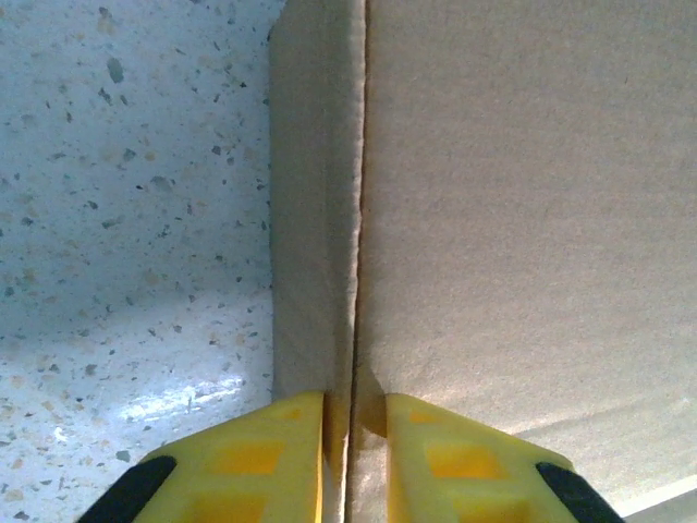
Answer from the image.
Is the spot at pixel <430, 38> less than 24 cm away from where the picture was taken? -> yep
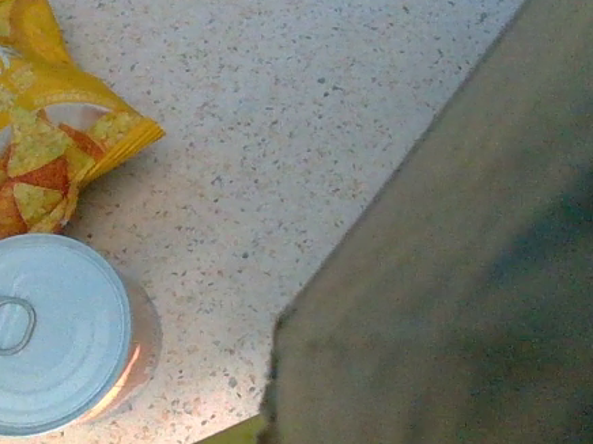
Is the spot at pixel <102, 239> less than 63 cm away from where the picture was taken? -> yep
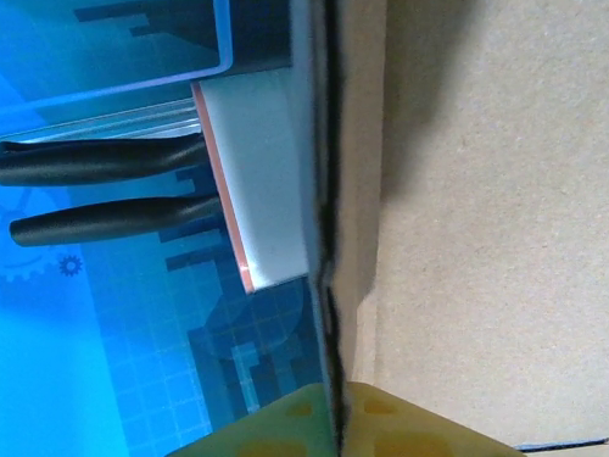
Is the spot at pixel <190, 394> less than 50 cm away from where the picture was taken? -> nope
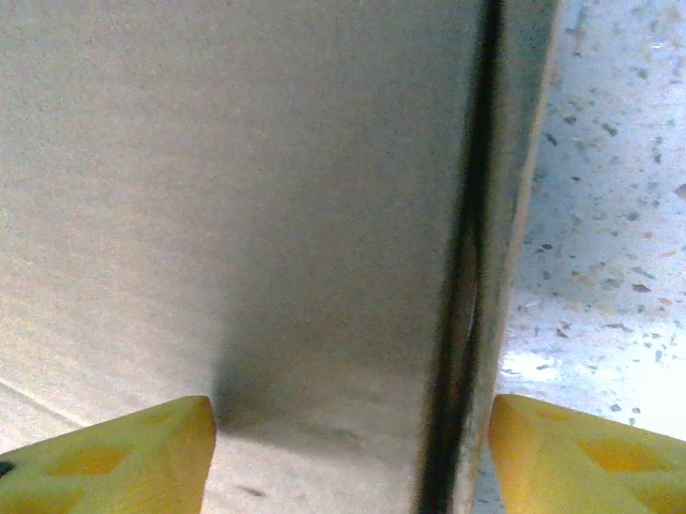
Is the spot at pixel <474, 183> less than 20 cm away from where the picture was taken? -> yep
